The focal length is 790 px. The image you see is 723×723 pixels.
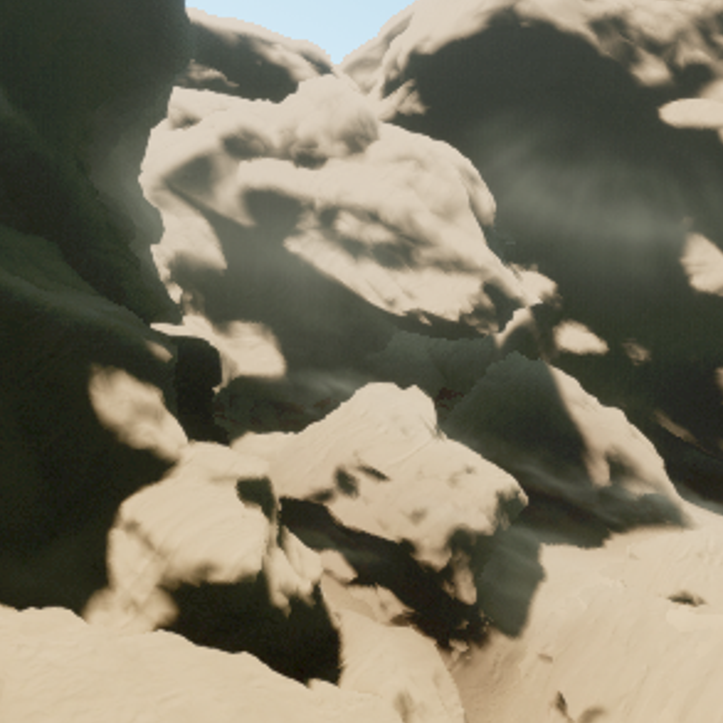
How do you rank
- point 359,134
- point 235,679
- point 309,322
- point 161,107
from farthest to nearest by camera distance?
1. point 359,134
2. point 309,322
3. point 161,107
4. point 235,679

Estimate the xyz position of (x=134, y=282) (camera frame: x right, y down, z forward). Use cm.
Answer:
(-1298, -446, 4787)

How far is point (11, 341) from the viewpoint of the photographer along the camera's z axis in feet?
112

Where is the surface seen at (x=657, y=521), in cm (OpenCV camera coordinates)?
(2684, 1453, 6825)

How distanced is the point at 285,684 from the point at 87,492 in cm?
1255

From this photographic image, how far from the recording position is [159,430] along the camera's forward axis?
34.9 m

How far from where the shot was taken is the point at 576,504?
65837 mm

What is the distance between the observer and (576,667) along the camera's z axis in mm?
40544

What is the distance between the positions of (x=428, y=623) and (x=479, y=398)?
33.3 m

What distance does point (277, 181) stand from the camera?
76.4 m

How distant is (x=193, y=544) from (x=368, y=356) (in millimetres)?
51215

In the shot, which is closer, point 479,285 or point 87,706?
point 87,706

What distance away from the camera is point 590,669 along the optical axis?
3995cm

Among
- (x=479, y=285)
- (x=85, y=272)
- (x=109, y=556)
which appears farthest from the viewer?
(x=479, y=285)

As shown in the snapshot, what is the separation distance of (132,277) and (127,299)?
1.46 metres

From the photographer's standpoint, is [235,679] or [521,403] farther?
[521,403]

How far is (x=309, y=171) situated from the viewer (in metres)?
78.1

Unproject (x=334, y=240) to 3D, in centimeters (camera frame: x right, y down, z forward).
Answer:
(-214, -1083, 7326)

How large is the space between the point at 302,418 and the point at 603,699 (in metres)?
38.6

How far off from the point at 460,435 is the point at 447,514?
931 inches

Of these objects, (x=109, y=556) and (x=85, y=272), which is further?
(x=85, y=272)

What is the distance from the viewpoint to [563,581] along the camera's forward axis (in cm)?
5400

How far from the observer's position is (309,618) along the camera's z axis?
119 ft
